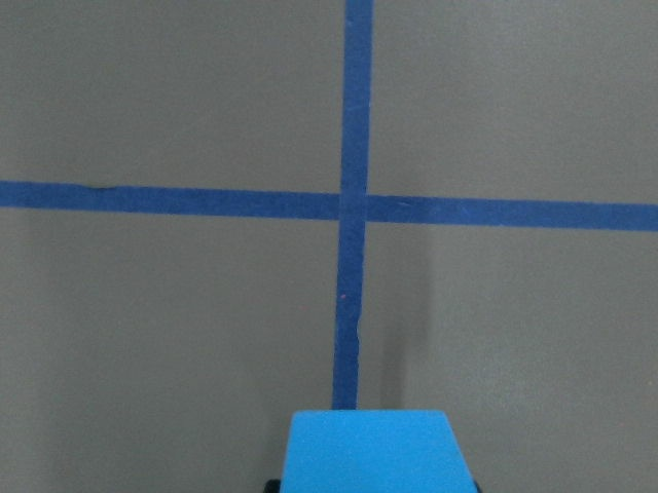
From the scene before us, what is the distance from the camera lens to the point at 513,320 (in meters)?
0.182

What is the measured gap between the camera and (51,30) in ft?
0.560

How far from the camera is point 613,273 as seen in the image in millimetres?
179

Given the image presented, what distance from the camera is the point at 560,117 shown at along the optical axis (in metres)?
0.172

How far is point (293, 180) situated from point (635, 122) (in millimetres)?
126

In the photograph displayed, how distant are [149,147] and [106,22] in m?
0.046

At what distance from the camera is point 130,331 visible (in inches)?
7.30

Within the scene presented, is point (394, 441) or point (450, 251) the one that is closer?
point (394, 441)

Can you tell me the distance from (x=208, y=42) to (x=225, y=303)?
0.316ft

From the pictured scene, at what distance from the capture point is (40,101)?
0.174 m

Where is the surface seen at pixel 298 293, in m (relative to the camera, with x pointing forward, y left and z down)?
(0.182, 0.012, 0.019)

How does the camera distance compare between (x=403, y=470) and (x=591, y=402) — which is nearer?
(x=403, y=470)

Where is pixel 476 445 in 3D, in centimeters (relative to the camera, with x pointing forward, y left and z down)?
(18.9, -5.9, 8.0)

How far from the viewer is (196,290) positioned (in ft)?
0.600

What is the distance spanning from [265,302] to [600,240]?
129 mm

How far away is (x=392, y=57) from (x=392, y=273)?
79 millimetres

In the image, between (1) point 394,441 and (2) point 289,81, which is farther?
(2) point 289,81

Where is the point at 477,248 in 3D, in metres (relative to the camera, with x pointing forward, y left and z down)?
(0.179, -0.056, 0.001)

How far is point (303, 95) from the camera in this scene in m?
0.172

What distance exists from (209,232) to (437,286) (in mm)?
89

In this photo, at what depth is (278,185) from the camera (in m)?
0.177
